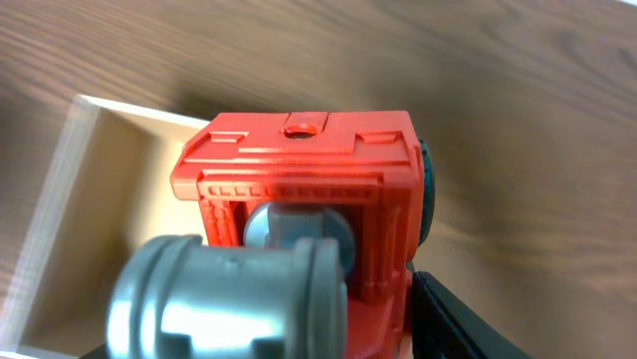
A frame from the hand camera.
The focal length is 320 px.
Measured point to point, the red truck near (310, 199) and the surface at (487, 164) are 34.6 centimetres apart.
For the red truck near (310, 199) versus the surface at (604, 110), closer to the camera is the red truck near (310, 199).
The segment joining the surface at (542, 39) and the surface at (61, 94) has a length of 55.3 centimetres.
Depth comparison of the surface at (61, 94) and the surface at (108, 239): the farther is the surface at (61, 94).
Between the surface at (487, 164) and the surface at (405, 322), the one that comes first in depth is the surface at (405, 322).
